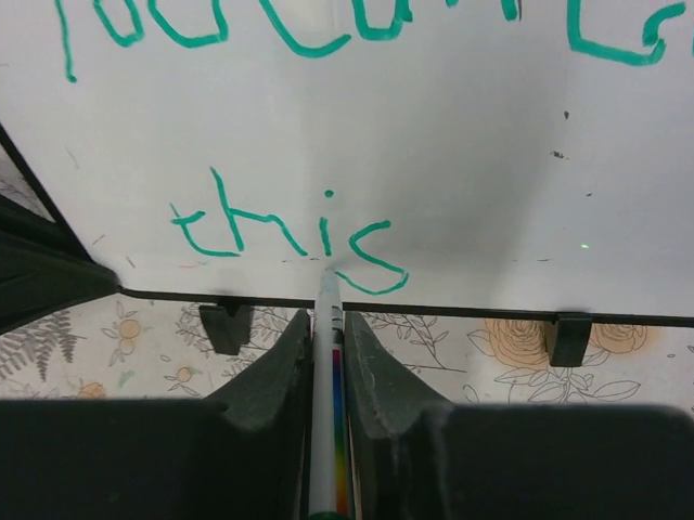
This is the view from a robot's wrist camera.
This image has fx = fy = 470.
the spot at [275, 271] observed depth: 0.209 meters
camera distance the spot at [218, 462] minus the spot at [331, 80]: -0.100 meters
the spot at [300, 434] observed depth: 0.089 meters
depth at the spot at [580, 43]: 0.124 meters
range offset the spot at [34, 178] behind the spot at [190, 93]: 0.039 meters
